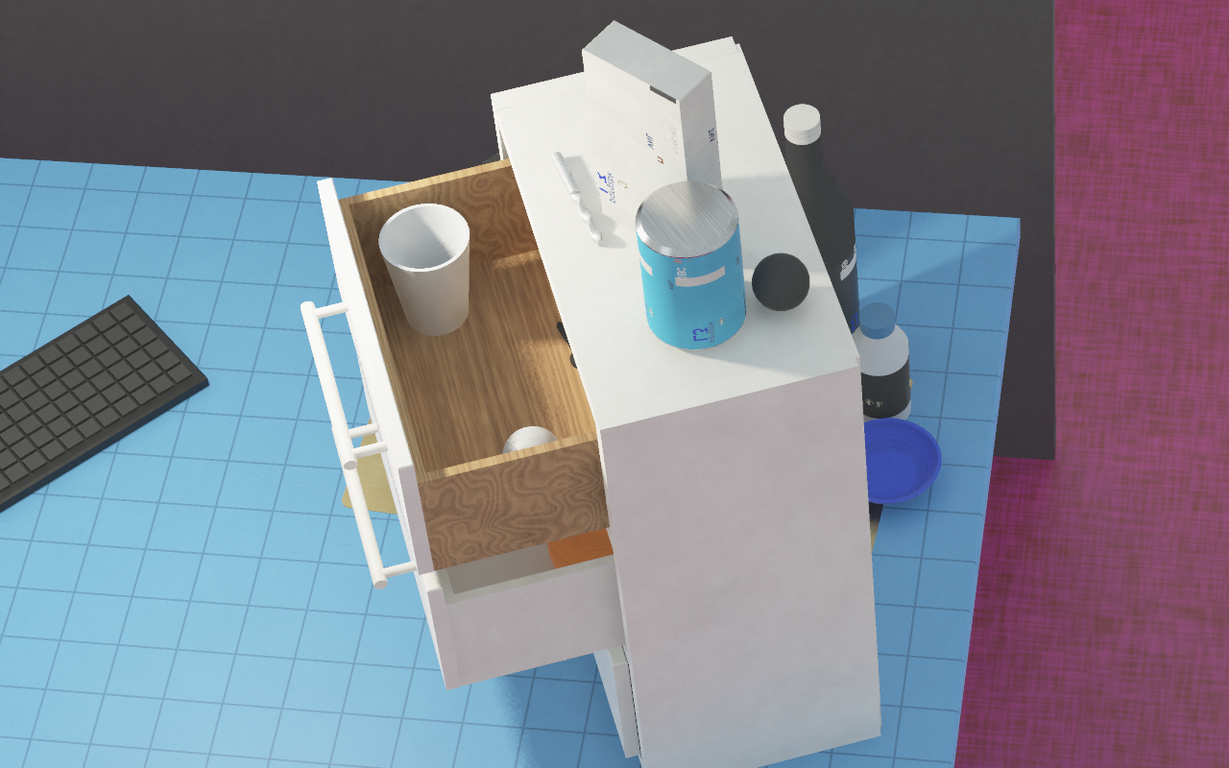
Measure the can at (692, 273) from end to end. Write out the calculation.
Actual span ≈ 12.5 cm
Edges: (682, 182), (701, 349)
Span in pixels = √((701 - 682)² + (349 - 182)²) = 168 px
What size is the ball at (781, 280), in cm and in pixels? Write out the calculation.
Actual span ≈ 4.1 cm
Edges: (781, 253), (781, 310)
Span in pixels = 310 - 253 = 57 px
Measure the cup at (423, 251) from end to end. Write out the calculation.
Actual span ≈ 10.2 cm
Edges: (423, 204), (423, 333)
Span in pixels = 333 - 204 = 129 px
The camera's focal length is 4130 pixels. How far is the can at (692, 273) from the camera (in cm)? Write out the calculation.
Distance = focal length · actual span / span in pixels = 4130 · 12.5 / 168 = 307.3 cm
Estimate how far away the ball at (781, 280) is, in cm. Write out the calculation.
Distance = focal length · actual span / span in pixels = 4130 · 4.1 / 57 = 297.1 cm
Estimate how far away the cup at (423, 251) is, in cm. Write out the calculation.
Distance = focal length · actual span / span in pixels = 4130 · 10.2 / 129 = 326.6 cm
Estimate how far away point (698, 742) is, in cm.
329.3
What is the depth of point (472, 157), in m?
4.085
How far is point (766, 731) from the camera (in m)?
3.304
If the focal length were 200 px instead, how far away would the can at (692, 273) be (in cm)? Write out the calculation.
Distance = focal length · actual span / span in pixels = 200 · 12.5 / 168 = 14.9 cm
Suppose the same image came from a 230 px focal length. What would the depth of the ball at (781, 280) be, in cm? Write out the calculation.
Distance = focal length · actual span / span in pixels = 230 · 4.1 / 57 = 16.5 cm
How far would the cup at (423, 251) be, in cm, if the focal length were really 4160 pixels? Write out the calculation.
Distance = focal length · actual span / span in pixels = 4160 · 10.2 / 129 = 328.9 cm
